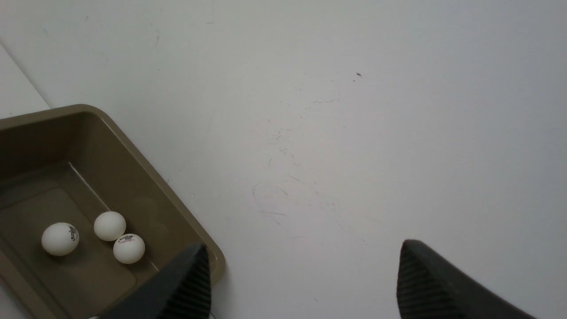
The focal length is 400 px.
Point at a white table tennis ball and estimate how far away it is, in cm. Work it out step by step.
Position in the image: (60, 238)
Opposite edges: (48, 227), (71, 250)
Apparent size = √((71 − 48)² + (250 − 227)²) = 33 px
True size ≈ 3.8 cm
Distance from the camera = focal length × true size ÷ apparent size = 400 × 3.8 ÷ 33 = 46.1 cm
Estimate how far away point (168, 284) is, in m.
0.090
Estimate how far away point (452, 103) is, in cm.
39.2
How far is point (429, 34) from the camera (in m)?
0.382
